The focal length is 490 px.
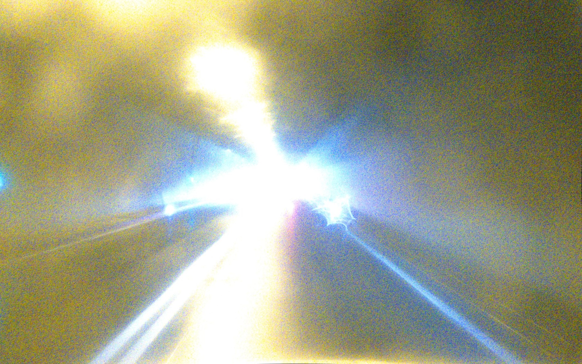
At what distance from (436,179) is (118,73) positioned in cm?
1025

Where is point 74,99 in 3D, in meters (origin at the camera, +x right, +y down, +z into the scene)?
(-6.61, -2.25, 14.60)

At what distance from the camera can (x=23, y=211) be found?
39.8 ft

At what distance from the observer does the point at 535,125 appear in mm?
7317

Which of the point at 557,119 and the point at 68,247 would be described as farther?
the point at 68,247

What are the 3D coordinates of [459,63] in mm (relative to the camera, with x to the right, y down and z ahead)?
(3331, -2240, 9952)

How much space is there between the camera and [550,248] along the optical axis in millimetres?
6743

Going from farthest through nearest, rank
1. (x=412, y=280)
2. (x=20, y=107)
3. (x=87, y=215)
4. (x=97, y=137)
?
1. (x=97, y=137)
2. (x=87, y=215)
3. (x=20, y=107)
4. (x=412, y=280)

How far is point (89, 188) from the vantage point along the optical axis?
664 inches

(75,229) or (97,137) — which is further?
(97,137)

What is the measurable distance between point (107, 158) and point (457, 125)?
1292 cm

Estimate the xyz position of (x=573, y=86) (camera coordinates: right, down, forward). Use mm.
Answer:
(3595, -1138, 6325)

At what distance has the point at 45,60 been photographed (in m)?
12.5

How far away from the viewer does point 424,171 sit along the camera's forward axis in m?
13.0

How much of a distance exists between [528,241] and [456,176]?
353 cm

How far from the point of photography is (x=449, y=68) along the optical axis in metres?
10.2

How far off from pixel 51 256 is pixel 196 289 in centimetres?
502

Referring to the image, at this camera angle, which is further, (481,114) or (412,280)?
(481,114)

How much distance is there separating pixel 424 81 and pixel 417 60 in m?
0.65

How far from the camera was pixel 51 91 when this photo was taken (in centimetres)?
1367

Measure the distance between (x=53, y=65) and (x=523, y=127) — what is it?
37.9 feet

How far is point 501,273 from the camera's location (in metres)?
7.45

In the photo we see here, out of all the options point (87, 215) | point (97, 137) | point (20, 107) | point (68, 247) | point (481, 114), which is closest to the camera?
point (481, 114)
